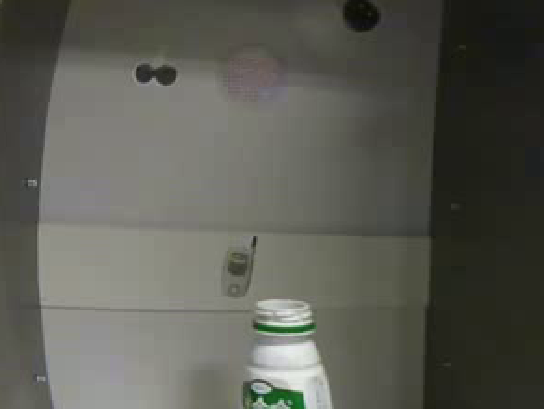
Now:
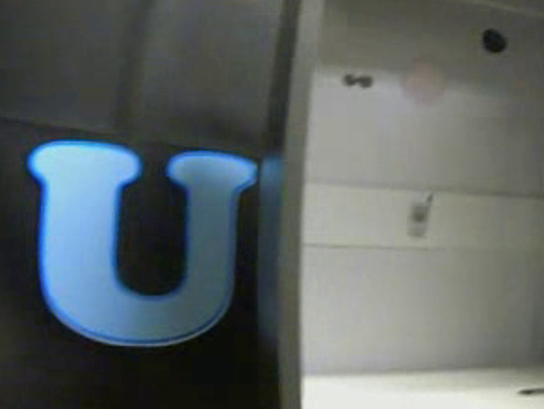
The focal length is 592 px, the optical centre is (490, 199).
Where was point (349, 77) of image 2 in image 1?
[144, 68]
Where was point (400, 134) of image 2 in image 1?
[213, 150]
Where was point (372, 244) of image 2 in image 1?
[165, 307]
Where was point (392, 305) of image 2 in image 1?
[193, 387]
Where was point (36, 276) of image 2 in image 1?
out of view
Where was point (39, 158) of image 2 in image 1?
out of view
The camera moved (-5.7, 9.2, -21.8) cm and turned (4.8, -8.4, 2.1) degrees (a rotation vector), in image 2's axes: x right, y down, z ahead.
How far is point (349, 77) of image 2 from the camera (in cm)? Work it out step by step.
Match in image 1: (144, 68)
Lens distortion: too large to triangulate
Depth by eye: about 70.0 cm
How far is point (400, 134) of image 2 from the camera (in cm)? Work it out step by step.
Match in image 1: (213, 150)
Lens distortion: too large to triangulate
Depth by eye: about 71.5 cm
